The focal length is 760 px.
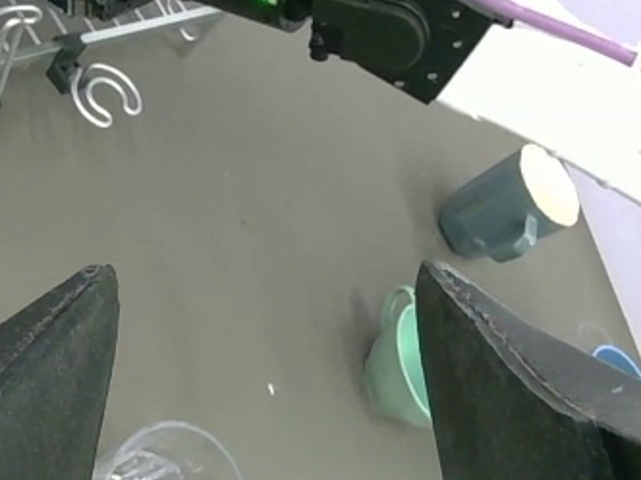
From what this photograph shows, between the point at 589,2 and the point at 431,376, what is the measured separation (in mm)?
1051

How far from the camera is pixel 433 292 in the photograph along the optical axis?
0.136m

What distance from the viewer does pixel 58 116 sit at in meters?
0.520

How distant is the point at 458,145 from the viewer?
0.858 metres

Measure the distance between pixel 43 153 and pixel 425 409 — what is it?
1.069 feet

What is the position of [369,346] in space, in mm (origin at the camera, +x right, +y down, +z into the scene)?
(39, 86, 635)

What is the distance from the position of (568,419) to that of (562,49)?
12.04 inches

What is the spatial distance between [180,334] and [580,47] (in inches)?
12.32

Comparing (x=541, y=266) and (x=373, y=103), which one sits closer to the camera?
(x=373, y=103)

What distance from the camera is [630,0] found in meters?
1.016

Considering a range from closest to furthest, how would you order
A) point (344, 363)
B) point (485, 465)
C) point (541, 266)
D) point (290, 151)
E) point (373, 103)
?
point (485, 465) < point (344, 363) < point (290, 151) < point (373, 103) < point (541, 266)

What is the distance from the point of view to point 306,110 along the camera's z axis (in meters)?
0.704

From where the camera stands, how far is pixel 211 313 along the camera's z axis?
0.544 metres

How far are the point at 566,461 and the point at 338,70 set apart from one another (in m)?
0.716

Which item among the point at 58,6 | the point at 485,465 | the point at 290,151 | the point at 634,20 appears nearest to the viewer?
the point at 485,465

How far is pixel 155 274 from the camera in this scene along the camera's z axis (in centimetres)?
52.4

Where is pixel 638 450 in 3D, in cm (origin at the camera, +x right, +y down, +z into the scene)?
(2.6, 1.7, 6.5)

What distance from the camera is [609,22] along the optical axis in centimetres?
103.8

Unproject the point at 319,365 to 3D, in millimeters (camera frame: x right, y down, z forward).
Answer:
(-2, 96, 591)

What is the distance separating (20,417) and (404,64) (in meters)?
0.290

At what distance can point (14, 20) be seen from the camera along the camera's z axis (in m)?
0.383

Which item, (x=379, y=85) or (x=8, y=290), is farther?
(x=379, y=85)

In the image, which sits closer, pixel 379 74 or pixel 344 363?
pixel 379 74
